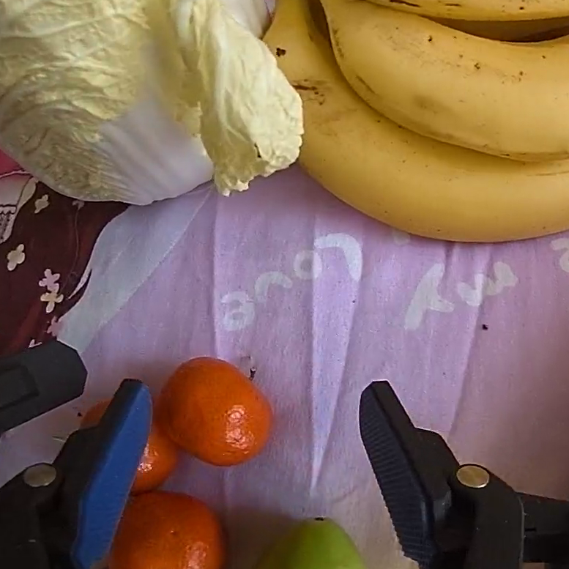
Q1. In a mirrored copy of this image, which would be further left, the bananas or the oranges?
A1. the bananas

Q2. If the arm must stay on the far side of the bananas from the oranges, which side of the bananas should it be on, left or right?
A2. right

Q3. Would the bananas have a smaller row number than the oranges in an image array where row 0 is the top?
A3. yes

